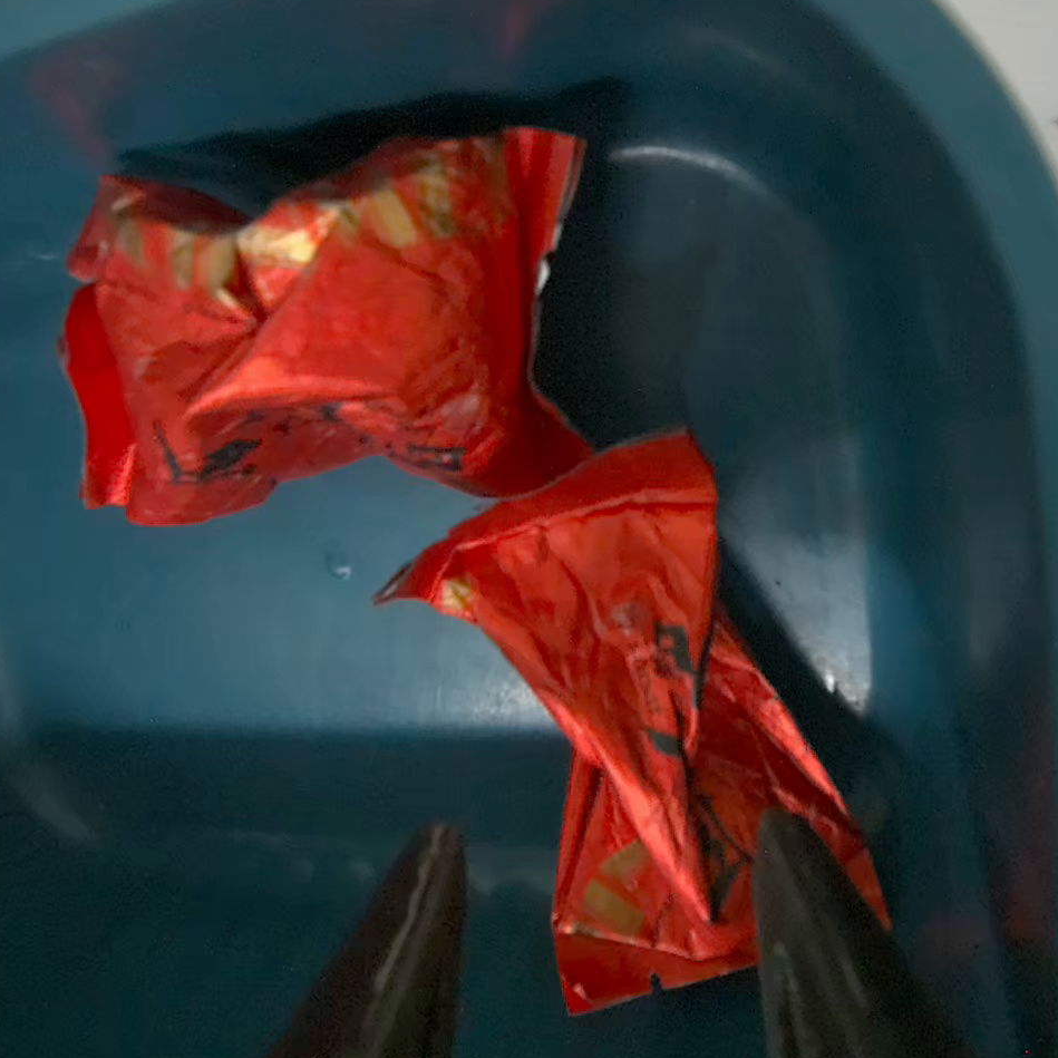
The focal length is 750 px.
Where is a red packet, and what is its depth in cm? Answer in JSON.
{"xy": [290, 342], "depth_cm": 10.2}
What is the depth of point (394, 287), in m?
0.104
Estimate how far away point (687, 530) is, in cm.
11.7
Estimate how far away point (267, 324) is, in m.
0.103
